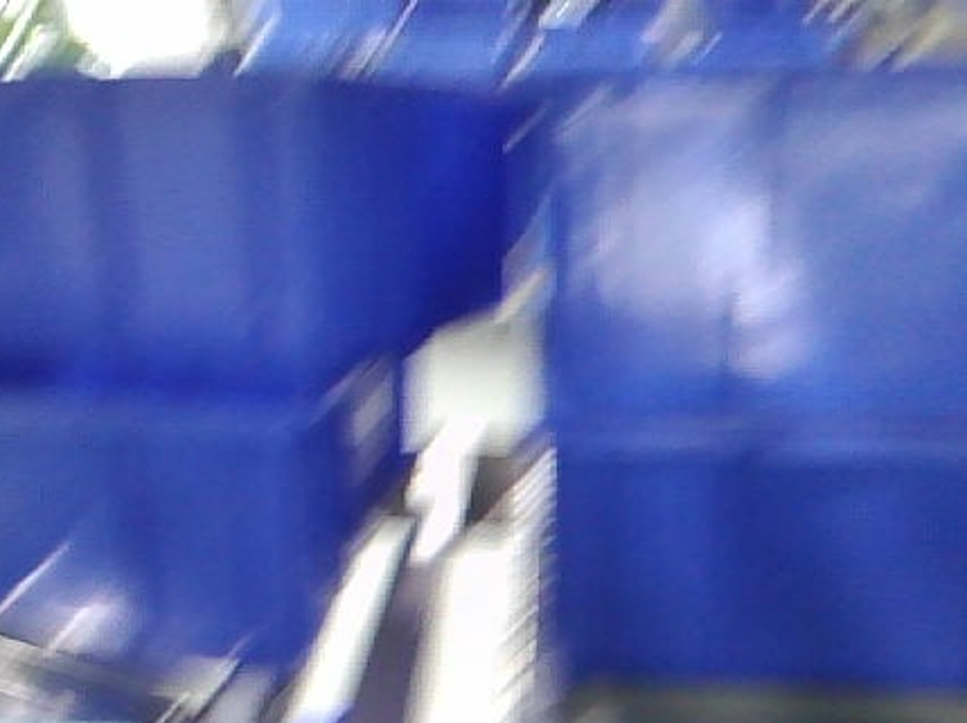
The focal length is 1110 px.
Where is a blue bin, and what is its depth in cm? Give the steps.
Pixel: (846, 314)
Opposite edges: (840, 75), (840, 683)
Span in pixels = 683 - 75 = 608 px
True span ≈ 31.1 cm
Depth = focal length · true span / span in pixels = 1110 · 31.1 / 608 = 56.8 cm
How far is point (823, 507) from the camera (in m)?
0.556
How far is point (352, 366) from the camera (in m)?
0.652
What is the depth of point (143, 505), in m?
0.613
